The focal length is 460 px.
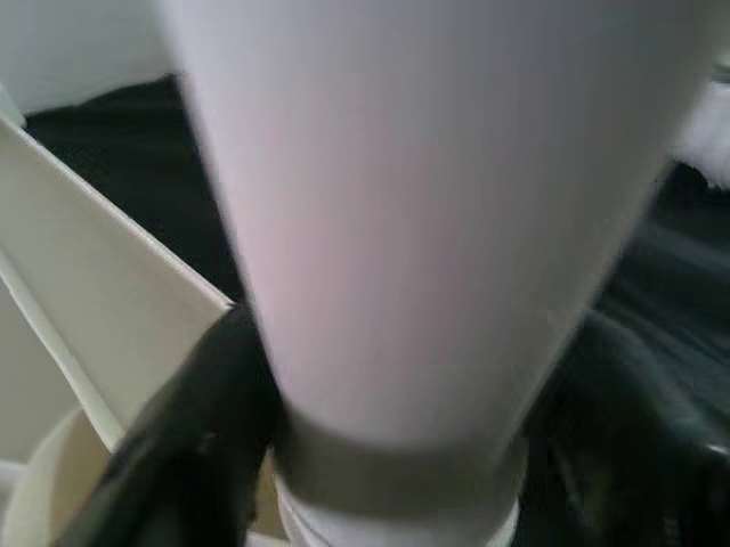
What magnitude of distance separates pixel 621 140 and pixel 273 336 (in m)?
0.045

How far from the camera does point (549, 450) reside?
0.065 metres

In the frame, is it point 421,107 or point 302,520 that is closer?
point 421,107

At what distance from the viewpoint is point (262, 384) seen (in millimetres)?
64

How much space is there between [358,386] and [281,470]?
1.07 inches

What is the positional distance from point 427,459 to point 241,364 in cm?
2.8

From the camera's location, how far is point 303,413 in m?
0.062

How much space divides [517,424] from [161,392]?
0.158 feet

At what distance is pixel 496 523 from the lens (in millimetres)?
74

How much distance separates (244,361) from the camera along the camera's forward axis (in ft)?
0.206

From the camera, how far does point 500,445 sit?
6.4cm

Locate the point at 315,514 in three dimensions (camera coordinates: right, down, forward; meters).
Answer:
(-0.007, 0.038, 0.071)

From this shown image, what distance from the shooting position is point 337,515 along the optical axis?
2.73 inches

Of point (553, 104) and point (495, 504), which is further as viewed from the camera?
point (495, 504)

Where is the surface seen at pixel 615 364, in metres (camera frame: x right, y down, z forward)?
(0.034, 0.013, 0.062)

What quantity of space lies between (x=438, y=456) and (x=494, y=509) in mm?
21

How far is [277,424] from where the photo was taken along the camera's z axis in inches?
2.68

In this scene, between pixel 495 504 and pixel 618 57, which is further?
pixel 495 504

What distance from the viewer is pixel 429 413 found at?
5.6cm

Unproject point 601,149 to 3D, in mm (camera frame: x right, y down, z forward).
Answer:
(24, -12, 46)
